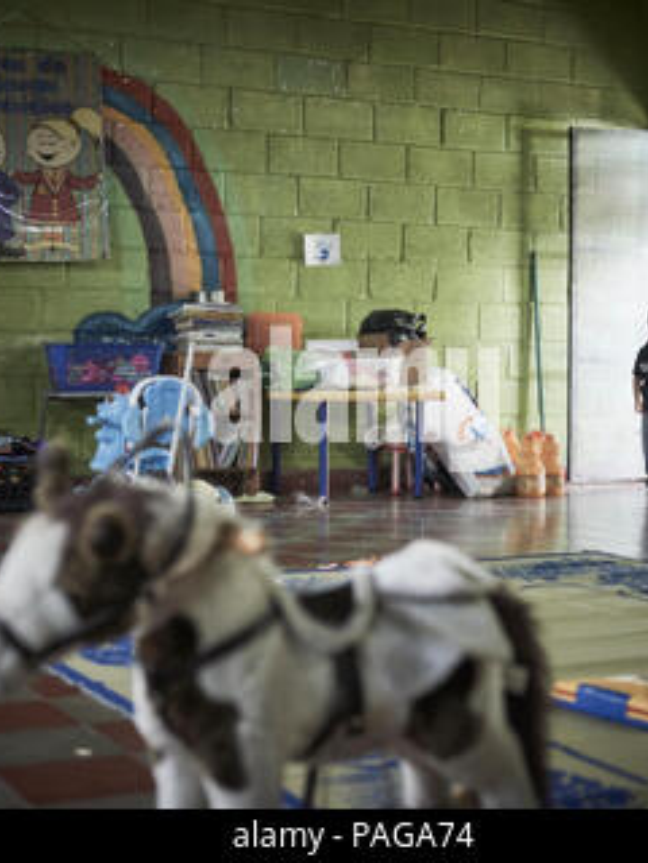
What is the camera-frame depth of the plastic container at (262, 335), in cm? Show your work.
Edge pixels: (244, 332), (303, 332)
Physical span parallel to the image plane ≈ 36.2 cm
Span in the image = 303 - 244 = 59 px
Focal length ≈ 1210 px
Distance from the camera = focal length · physical span / span in the image = 1210 · 36.2 / 59 = 742.4 cm
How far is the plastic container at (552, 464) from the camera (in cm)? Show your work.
Edge pixels: (550, 432), (555, 497)
Physical span parallel to the image plane ≈ 41.0 cm
Span in the image = √((555 - 550)² + (497 - 432)²) = 65 px
Distance from the camera = focal length · physical span / span in the image = 1210 · 41.0 / 65 = 763.2 cm
